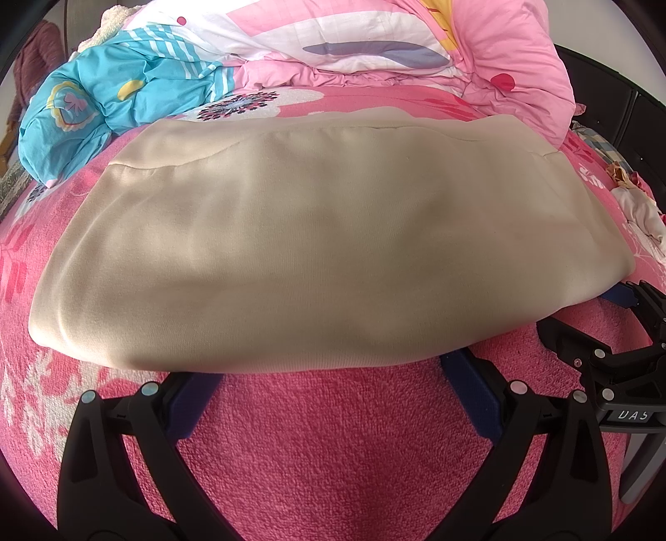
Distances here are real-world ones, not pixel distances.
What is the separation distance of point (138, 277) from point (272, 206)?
0.246 feet

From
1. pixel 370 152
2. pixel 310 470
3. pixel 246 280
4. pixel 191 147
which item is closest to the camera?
pixel 310 470

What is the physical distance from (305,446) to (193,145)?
20.7 centimetres

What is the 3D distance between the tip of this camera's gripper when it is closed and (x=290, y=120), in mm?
149

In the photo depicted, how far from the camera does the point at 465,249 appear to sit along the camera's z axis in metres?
0.09

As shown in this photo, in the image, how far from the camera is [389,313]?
86 millimetres

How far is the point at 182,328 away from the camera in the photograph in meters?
0.08

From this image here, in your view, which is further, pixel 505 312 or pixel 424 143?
pixel 424 143

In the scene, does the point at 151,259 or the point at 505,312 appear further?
the point at 151,259

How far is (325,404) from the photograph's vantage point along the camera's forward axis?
0.09 metres

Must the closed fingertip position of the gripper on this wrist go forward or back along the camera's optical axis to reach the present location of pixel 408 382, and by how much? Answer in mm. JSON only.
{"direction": "back", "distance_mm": 36}

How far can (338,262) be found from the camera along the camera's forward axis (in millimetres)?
100

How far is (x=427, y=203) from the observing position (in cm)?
10.7

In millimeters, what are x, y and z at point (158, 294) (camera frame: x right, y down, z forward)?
(-76, 12, 91)

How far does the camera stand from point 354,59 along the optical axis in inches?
13.70

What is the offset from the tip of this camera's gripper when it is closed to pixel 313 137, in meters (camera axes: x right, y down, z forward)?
(-0.013, -0.112, 0.010)

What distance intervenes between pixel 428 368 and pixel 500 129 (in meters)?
0.26

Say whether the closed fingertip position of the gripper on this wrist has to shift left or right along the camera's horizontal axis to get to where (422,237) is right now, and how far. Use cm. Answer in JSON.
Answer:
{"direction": "right", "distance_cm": 3.6}

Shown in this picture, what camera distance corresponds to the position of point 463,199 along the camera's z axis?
0.11 metres

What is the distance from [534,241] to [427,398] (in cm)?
9.5

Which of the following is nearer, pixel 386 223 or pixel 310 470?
pixel 310 470

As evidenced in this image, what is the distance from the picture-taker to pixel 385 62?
0.35m

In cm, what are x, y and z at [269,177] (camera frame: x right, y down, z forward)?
(-3.4, -4.5, 12.3)

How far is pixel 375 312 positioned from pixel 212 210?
93 millimetres

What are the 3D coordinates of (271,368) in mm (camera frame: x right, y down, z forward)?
(-22, 35, 80)

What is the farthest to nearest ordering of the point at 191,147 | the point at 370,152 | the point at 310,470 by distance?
the point at 191,147, the point at 370,152, the point at 310,470
